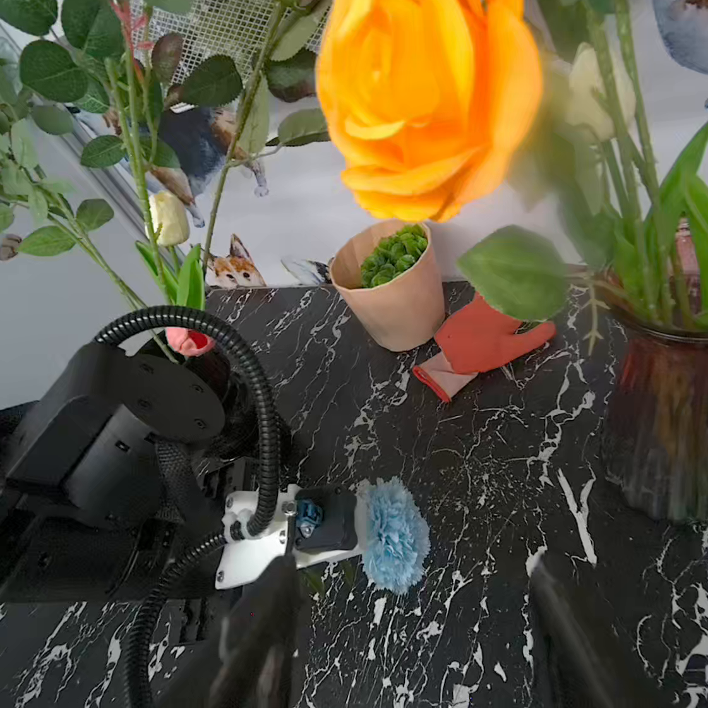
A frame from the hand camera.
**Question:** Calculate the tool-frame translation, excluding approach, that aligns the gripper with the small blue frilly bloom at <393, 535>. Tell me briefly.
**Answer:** Move 0.6in to the left and 5.4in down.

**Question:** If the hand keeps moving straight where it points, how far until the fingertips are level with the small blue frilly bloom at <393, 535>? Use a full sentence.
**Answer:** The forward offset of the small blue frilly bloom at <393, 535> from the gripper's fingertips along the approach axis is 4.8in.

